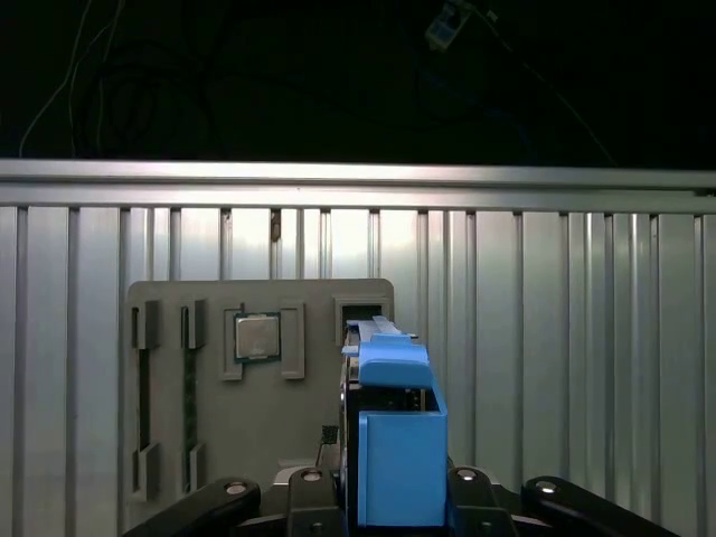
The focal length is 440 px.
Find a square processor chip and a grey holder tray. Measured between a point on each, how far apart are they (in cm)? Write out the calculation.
Square processor chip: at (257, 335), depth ~ 33.8 cm
Grey holder tray: at (169, 386), depth ~ 34.2 cm
Difference in the image plane ~ 8.1 cm
Depth difference = 34.2 - 33.8 = 0.4 cm
Straight-line distance = sqrt(difference in the image plane**2 + depth difference**2) = sqrt(8.1**2 + 0.4**2) = 8.1 cm
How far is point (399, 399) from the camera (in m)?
0.12
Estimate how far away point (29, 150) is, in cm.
107.5
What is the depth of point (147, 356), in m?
0.34
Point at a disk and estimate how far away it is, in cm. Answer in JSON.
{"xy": [388, 431], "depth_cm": 10.4}
